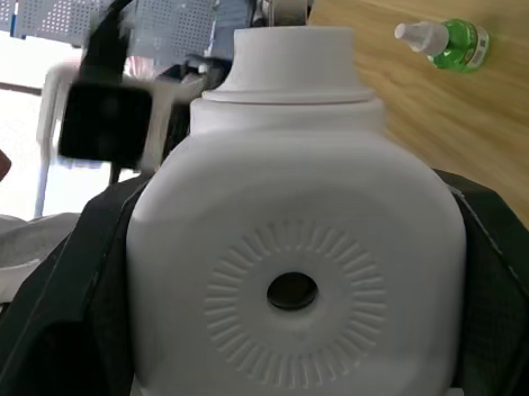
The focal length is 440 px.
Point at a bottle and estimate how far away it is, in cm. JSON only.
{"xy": [454, 44], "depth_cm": 36.9}
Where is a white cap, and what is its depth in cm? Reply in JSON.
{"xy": [427, 36], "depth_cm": 36.3}
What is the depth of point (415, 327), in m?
0.071
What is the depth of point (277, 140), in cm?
7.1
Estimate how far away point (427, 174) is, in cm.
7.2
